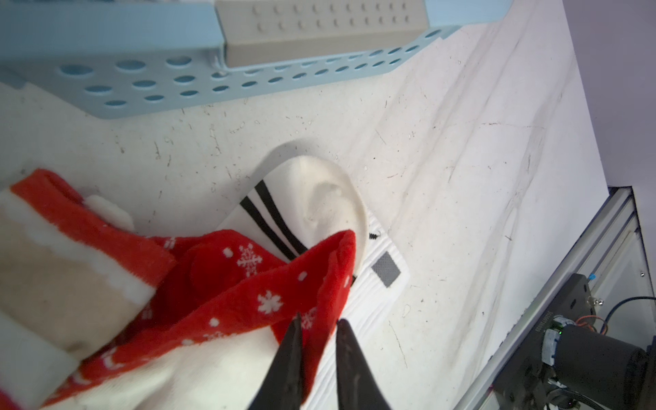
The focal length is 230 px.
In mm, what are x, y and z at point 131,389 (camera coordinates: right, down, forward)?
(-95, 88, 114)

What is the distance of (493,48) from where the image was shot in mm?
246

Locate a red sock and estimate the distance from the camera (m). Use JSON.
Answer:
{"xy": [249, 284], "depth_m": 0.099}

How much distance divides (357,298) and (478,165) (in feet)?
0.606

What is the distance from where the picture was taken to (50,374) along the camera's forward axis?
0.264 ft

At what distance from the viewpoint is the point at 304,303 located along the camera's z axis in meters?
0.098

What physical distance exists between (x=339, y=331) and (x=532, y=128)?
0.332 m

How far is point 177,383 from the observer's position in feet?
0.386

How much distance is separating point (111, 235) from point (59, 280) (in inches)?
0.90

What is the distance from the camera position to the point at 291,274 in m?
0.098

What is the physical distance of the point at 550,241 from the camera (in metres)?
0.284

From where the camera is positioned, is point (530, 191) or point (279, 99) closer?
point (279, 99)

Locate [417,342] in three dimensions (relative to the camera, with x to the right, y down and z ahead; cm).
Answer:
(8.1, 11.3, 19.7)

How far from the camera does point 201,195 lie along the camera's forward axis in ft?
0.441

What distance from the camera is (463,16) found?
0.100m

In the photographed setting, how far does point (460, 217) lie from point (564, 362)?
0.184 meters

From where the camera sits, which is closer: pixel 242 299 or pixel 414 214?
pixel 242 299

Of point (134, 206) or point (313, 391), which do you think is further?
point (313, 391)

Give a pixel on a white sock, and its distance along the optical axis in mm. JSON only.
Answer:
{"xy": [313, 199], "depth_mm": 140}
